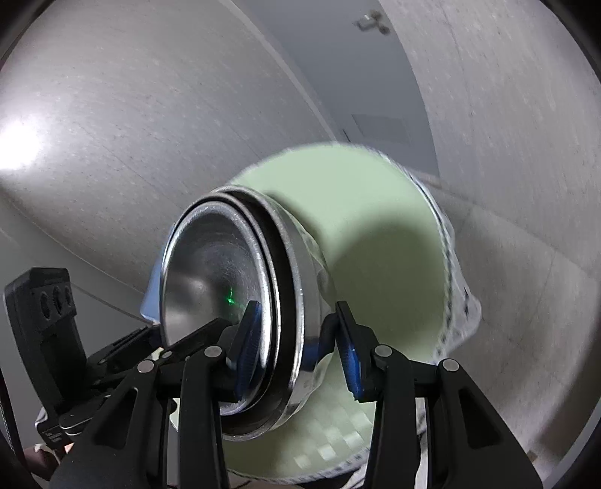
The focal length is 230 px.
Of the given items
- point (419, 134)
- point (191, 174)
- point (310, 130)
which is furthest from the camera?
point (310, 130)

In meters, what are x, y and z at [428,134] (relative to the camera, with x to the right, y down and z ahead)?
(0.685, -0.592, 0.958)

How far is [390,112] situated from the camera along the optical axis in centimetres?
105.5

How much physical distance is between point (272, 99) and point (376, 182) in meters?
1.388

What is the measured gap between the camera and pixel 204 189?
4.525 ft

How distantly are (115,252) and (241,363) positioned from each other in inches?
64.63

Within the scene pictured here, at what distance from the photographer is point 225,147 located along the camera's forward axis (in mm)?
1321

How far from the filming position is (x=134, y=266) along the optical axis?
1.331 meters

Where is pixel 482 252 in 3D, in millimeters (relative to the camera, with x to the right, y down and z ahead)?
(933, 24, 884)

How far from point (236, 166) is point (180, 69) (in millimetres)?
766

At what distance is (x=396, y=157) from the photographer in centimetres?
139.7

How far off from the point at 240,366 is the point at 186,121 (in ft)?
4.754

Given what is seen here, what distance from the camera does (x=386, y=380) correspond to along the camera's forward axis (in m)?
0.061

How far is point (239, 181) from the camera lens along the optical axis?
0.517 meters

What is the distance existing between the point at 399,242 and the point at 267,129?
1448mm

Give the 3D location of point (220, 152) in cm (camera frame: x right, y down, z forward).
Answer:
(-48.4, -60.6, 131.9)

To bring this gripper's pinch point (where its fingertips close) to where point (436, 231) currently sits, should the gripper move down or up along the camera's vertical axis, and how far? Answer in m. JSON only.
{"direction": "up", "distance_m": 0.054}

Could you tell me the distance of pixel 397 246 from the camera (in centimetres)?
23.2

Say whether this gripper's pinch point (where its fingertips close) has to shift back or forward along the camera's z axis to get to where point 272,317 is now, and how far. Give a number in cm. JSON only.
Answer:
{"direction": "back", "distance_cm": 3.2}

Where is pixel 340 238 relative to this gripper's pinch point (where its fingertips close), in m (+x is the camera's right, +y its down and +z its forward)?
(0.053, -0.048, 0.154)

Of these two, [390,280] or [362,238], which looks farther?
[362,238]

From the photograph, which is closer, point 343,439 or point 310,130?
point 343,439

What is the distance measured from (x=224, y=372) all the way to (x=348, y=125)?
1.744 meters

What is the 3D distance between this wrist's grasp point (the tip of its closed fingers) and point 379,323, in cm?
11.6

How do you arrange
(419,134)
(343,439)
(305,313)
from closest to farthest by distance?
1. (305,313)
2. (343,439)
3. (419,134)

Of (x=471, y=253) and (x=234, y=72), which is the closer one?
(x=471, y=253)

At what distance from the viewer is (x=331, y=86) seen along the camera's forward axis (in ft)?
3.946
